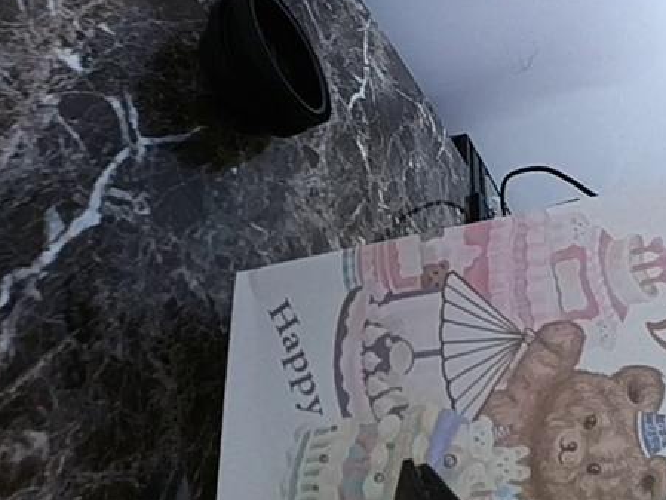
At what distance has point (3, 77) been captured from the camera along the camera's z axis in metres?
0.153

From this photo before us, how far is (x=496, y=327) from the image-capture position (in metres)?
0.149

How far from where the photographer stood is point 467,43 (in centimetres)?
59.9

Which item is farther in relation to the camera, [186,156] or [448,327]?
[186,156]

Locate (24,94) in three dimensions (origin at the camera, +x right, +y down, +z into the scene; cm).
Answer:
(-11.5, -5.8, 16.0)

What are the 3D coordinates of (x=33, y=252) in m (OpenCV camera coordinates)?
(-0.100, 0.002, 0.151)

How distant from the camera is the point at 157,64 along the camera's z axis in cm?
22.6

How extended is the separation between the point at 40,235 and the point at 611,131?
0.725 metres

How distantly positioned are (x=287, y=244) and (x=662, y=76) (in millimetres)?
607

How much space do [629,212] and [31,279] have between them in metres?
0.197

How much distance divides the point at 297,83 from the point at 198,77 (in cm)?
6.7

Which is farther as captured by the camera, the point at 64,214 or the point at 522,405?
the point at 64,214

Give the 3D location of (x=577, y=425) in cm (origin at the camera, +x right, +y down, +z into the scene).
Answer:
(7.0, 5.0, 12.9)

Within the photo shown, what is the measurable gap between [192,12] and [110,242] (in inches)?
6.09

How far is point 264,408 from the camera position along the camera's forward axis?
0.549 ft

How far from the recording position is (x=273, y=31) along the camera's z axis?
279 mm

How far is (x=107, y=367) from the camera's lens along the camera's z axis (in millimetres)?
164

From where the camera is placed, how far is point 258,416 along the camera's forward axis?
167 millimetres

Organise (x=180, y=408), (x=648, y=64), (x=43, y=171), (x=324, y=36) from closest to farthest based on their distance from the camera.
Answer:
1. (x=43, y=171)
2. (x=180, y=408)
3. (x=324, y=36)
4. (x=648, y=64)

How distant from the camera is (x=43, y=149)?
163 millimetres

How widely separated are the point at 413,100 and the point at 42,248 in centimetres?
45.5

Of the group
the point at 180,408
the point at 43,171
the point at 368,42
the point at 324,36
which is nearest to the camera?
the point at 43,171

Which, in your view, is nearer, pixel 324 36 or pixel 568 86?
pixel 324 36
